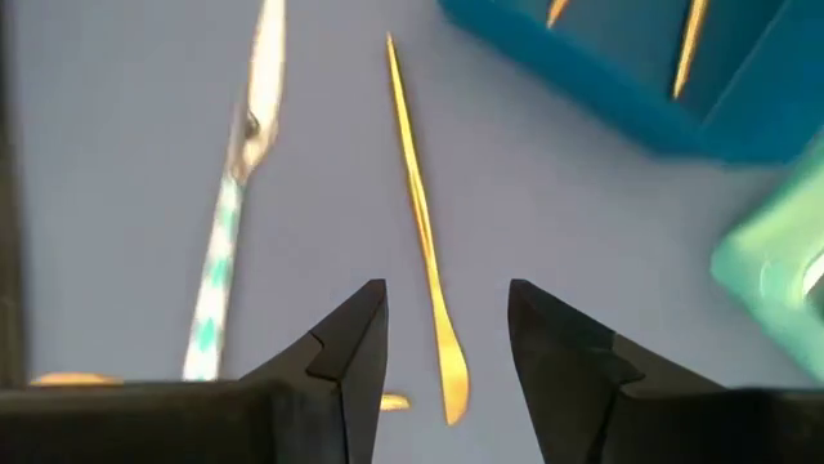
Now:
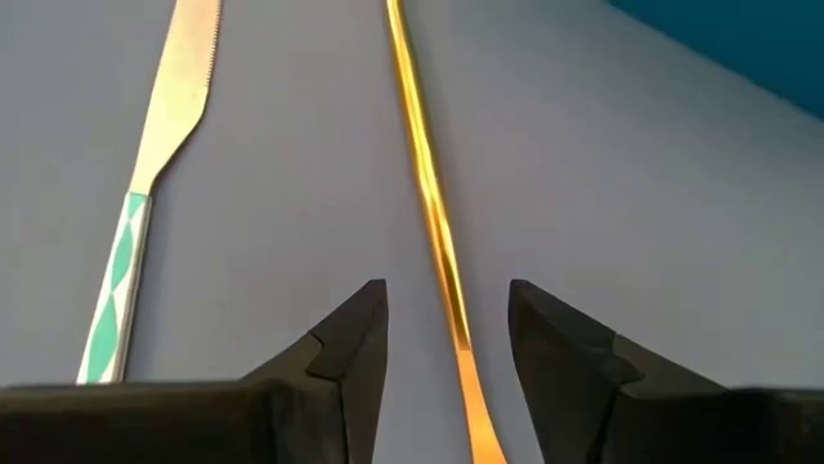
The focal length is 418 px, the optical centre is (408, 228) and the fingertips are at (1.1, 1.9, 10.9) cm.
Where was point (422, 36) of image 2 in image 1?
[410, 76]
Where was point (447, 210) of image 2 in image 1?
[428, 207]
